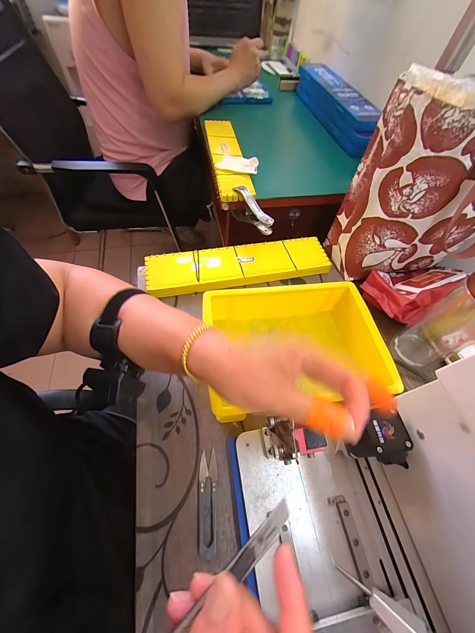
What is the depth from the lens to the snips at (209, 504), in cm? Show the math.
Edge pixels: (205, 450), (205, 560)
Real span across the view ≈ 13.1 cm
Span in pixels = 560 - 450 = 110 px
Focal length ≈ 250 px
Depth = focal length × real span / span in pixels = 250 × 13.1 / 110 = 29.8 cm
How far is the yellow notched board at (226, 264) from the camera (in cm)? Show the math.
Edge pixels: (144, 278), (326, 255)
Real span across the view ≈ 35.4 cm
Span in pixels = √((326 - 144)² + (278 - 255)²) = 183 px
Depth = focal length × real span / span in pixels = 250 × 35.4 / 183 = 48.4 cm
